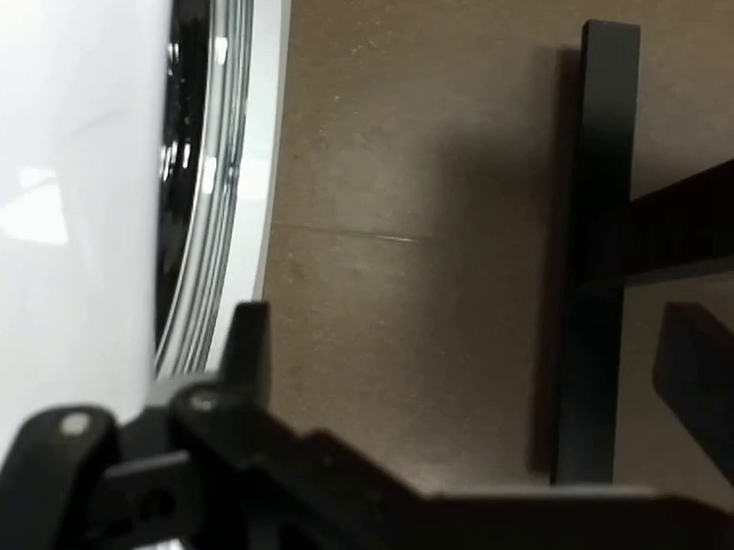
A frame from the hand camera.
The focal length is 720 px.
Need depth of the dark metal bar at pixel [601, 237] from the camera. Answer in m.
The depth is 0.83 meters.
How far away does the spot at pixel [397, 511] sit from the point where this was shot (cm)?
The depth is 9 centimeters.
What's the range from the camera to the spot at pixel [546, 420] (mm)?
923 millimeters.
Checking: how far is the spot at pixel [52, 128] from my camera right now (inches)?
6 inches.
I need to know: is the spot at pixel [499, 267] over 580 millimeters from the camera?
yes
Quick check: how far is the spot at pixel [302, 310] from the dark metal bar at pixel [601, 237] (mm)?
Close to 364 millimeters.
